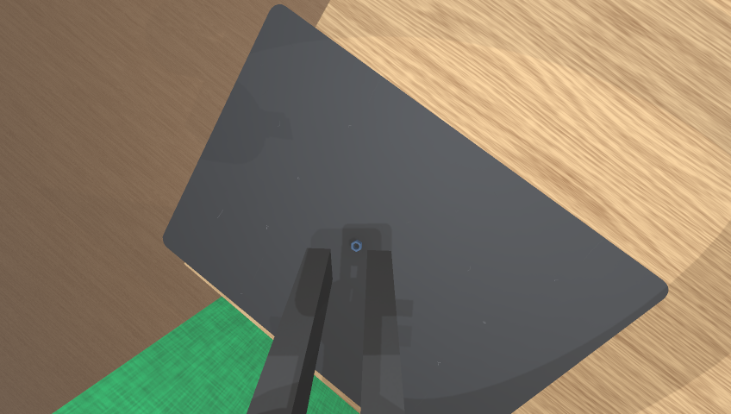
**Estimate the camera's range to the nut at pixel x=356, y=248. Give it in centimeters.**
Looks like 33.4 cm.

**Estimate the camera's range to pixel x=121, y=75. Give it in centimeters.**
Looks like 147.3 cm.

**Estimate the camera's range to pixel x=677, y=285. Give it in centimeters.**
Looks like 26.8 cm.

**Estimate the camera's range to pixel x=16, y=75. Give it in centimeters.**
Looks like 164.2 cm.

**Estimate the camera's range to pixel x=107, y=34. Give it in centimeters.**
Looks like 144.3 cm.

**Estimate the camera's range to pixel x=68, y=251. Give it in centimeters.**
Looks like 184.8 cm.

